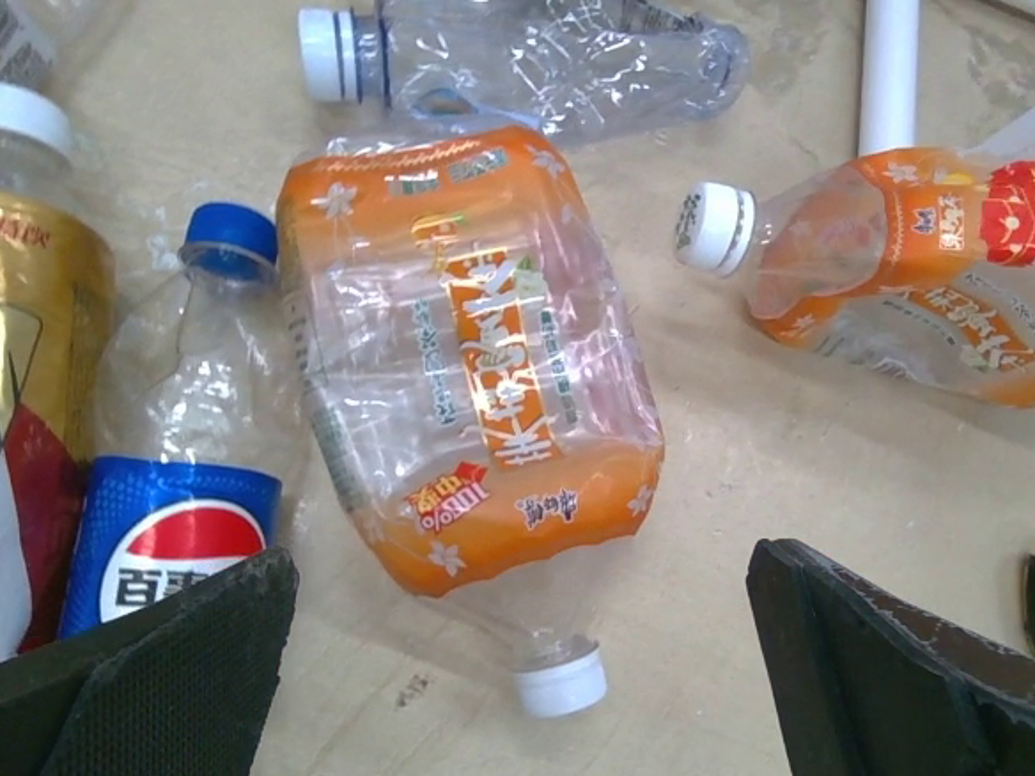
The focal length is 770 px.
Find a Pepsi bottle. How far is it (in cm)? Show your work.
Location: (195, 390)
Opposite edges: (94, 413), (304, 443)
Size in the image = sqrt((304 - 94)**2 + (443 - 413)**2) = 212 px
Physical size ~ 6.6 cm
Distance = focal length * physical size / size in the image = 770 * 6.6 / 212 = 24.0 cm
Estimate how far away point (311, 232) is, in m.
0.237
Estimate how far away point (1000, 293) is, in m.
0.264
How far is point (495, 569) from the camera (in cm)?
23.3
